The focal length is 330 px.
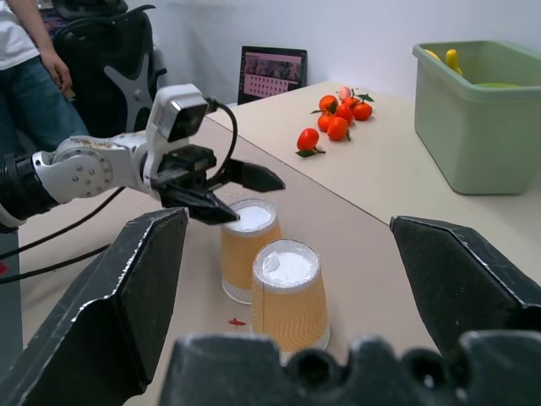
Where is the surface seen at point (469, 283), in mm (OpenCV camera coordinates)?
(42, 16, 67)

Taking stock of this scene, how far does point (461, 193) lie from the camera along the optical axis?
1.460 feet

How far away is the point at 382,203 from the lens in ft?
1.541

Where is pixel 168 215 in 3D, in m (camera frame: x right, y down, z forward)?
(-0.025, 0.003, 0.089)

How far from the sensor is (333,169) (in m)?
0.554

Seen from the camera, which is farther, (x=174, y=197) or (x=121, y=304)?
(x=174, y=197)

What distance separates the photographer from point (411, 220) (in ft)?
0.304

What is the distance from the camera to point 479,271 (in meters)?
0.065

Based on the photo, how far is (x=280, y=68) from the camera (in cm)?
106.9

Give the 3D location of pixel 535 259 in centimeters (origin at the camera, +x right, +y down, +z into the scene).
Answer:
(29.1, 6.1, 35.4)

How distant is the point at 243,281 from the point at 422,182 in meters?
0.331

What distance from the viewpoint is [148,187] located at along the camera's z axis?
0.334m

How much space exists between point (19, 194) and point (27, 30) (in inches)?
40.70

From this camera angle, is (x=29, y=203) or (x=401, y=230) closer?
(x=401, y=230)

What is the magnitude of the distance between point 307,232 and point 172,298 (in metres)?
0.349

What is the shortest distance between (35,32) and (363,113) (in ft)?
3.482

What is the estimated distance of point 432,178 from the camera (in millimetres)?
500

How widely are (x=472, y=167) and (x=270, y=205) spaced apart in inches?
10.88

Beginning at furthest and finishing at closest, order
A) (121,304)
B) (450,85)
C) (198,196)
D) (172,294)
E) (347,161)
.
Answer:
(347,161), (450,85), (198,196), (172,294), (121,304)

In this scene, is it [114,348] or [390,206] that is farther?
[390,206]

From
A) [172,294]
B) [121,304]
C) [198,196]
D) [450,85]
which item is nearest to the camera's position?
[121,304]

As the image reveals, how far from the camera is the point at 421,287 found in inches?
3.35
